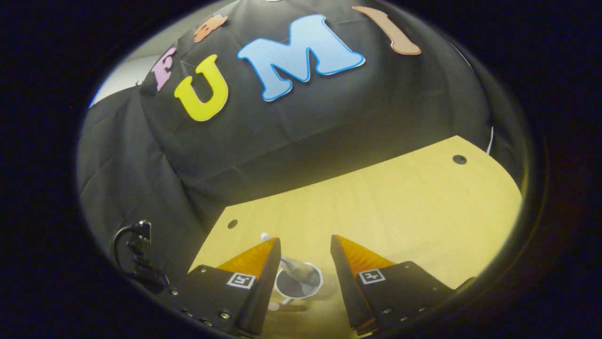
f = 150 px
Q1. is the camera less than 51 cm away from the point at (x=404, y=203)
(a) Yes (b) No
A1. a

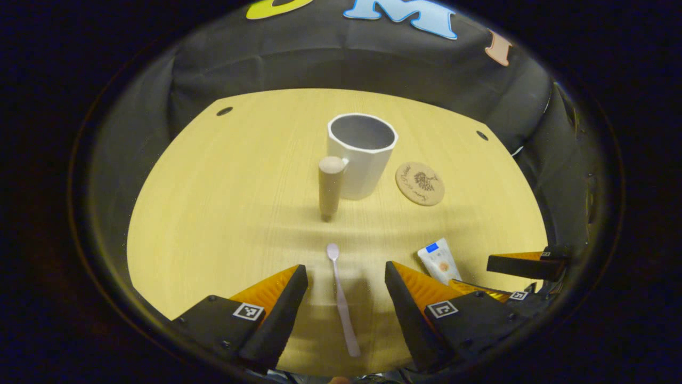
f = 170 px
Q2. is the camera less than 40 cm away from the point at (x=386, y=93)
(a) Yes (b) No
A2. b

